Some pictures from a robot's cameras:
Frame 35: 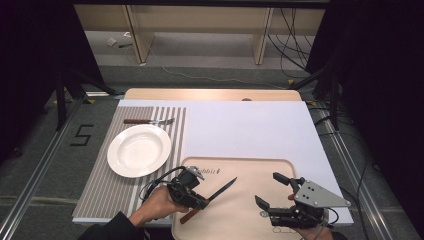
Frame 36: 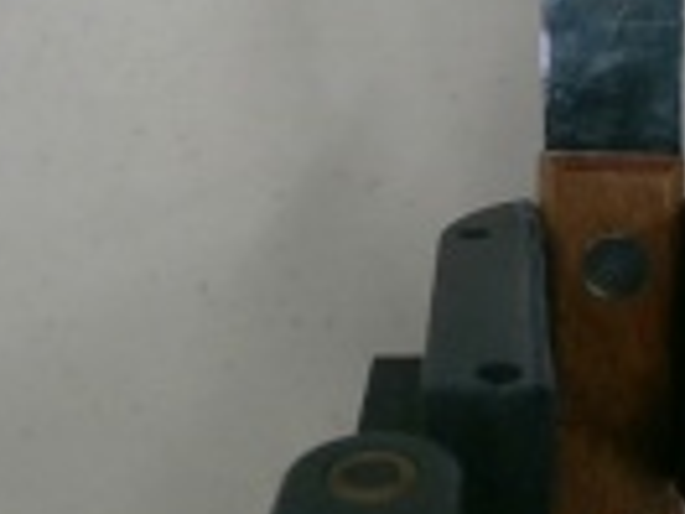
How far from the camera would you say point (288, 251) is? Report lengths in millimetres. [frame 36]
I'd estimate 128 millimeters.
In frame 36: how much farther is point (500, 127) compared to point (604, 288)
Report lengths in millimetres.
The gap is 44 millimeters.
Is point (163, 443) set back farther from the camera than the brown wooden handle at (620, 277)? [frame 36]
yes
